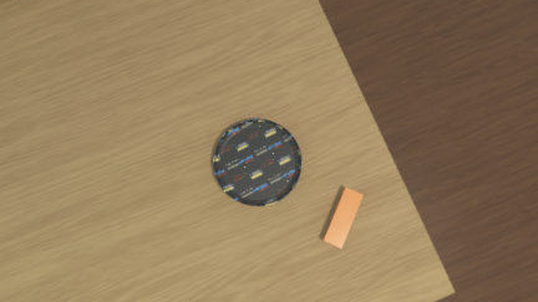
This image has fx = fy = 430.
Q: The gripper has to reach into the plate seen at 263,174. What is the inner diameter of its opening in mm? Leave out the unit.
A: 138
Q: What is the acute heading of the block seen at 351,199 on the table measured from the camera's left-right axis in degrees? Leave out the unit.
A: 66
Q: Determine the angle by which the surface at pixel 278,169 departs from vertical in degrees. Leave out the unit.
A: 90
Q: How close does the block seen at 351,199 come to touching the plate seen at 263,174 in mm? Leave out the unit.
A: 72
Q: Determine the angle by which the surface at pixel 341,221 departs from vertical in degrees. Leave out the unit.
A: 90
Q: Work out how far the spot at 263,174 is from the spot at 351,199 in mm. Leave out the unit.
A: 144
